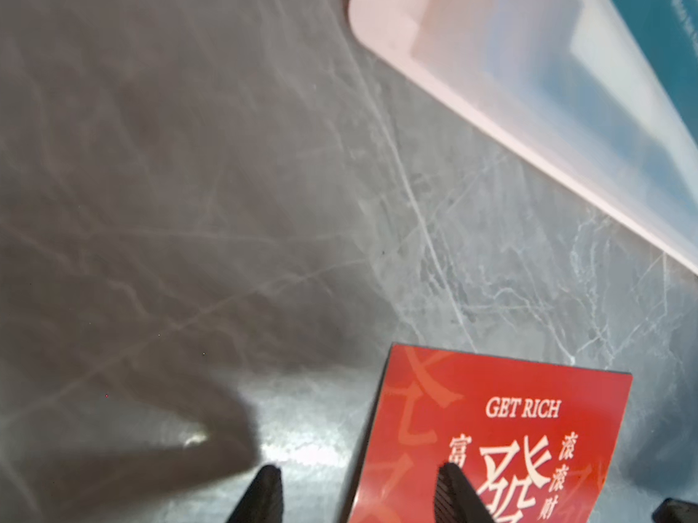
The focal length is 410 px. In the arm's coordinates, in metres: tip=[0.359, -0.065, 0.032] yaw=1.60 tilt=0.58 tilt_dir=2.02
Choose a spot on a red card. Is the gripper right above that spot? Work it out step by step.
Red card: at (520, 421)
Where the gripper would land: (327, 438)
Offset right in the picture ≈ 0.078 m
Offset up in the picture ≈ -0.023 m (measured parallel to the ground, though from here the point appears above the landing spot)
Picture right, in the arm's axes = (cos(yaw), sin(yaw)) = (cos(1.60), sin(1.60)) = (-0.029, 1.000)
Picture up, in the arm's axes = (-sin(yaw), cos(yaw)) = (-1.000, -0.029)
Move = offset right × picture right + offset up × picture up = 0.078 × (-0.029, 1.000) + (-0.023) × (-1.000, -0.029) = (0.021, 0.079) m
Target = tip + move = (0.359, -0.065) + (0.021, 0.079) = (0.380, 0.014) m
Distance to move = √(0.021² + 0.079²) = 0.082 m
Lined up (within 0.02 m)? 0.082 ≥ 0.02, so no
